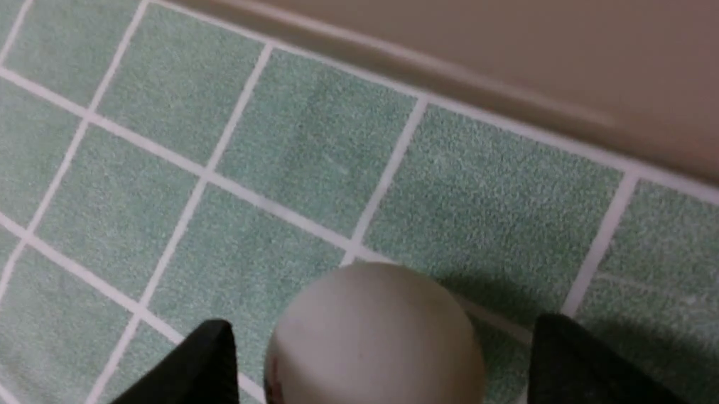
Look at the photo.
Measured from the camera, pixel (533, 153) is 133 millimeters away.
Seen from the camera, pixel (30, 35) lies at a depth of 206 millimeters.
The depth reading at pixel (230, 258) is 157 millimeters.
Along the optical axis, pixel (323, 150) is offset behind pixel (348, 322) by 50 millimeters.
